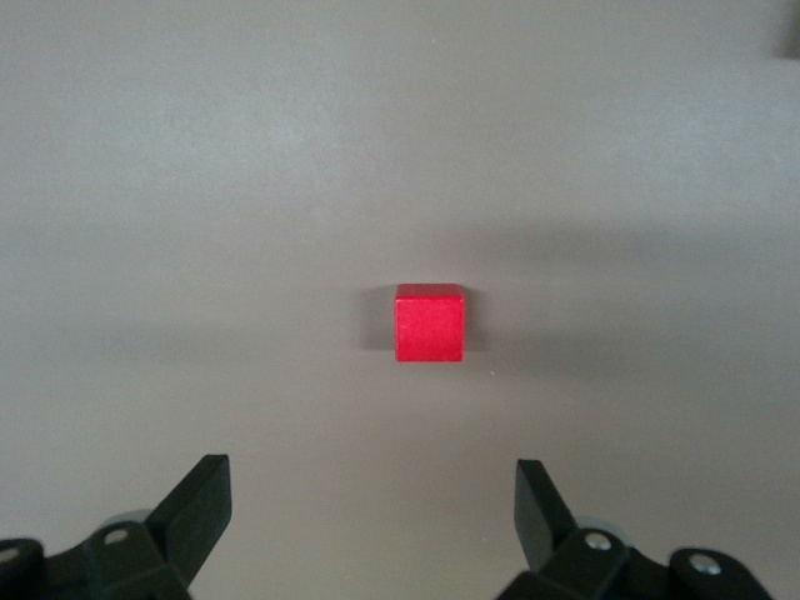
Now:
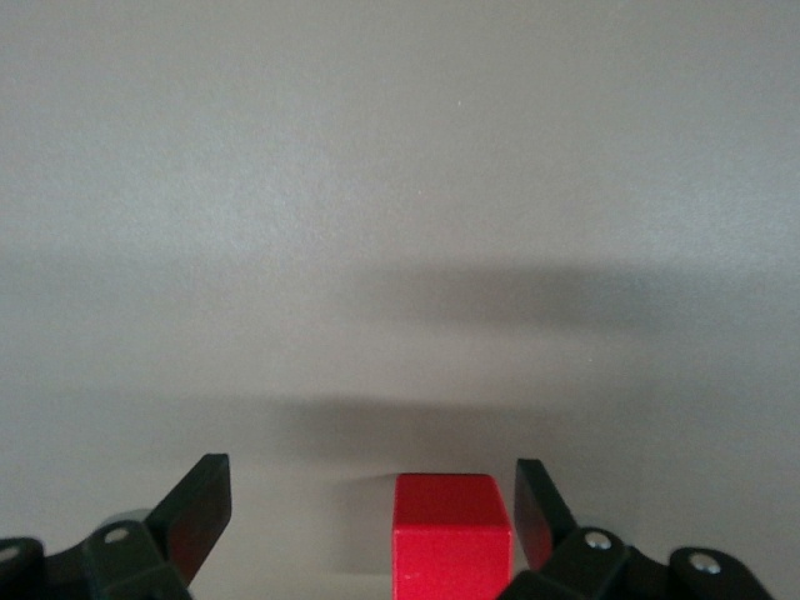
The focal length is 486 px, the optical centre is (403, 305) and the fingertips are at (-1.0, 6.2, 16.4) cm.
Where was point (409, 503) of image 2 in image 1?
[406, 291]
